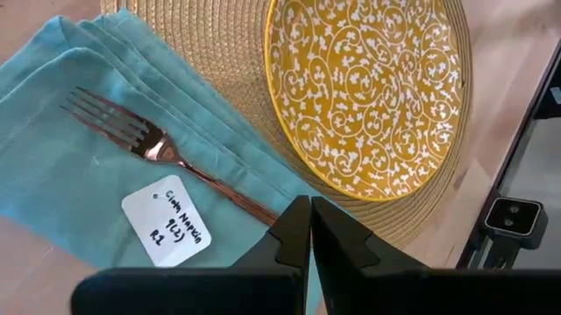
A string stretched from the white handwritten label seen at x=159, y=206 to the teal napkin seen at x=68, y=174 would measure 50mm.
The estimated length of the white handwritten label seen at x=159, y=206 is 51mm.
